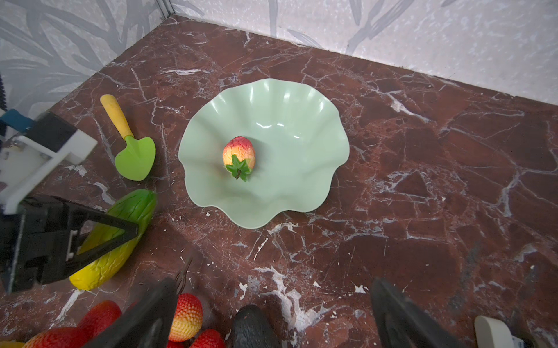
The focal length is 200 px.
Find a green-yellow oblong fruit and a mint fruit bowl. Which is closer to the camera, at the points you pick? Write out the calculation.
Green-yellow oblong fruit: at (130, 208), depth ≈ 25.5 cm
Mint fruit bowl: at (286, 120), depth ≈ 33.1 cm
Compare the depths: 25.5 < 33.1
Answer: green-yellow oblong fruit
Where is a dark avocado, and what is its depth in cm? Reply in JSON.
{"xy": [253, 328], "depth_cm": 19.0}
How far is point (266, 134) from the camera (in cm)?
34.0
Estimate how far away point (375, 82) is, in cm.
38.2
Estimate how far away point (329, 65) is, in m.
0.419
